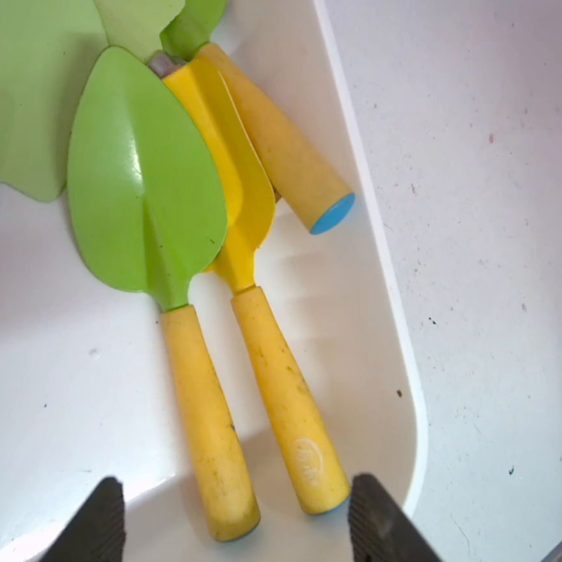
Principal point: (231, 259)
**With axes x right, y up, z backward, give the vector in centimeters that goes from the camera to the yellow shovel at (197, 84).**
(-1.7, 7.4, -19.8)

**Where is the wooden handle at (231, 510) located with respect to the camera? Answer as x, y, z in centimeters, with axes x right, y up, z backward.**
(-0.1, -10.3, -18.8)

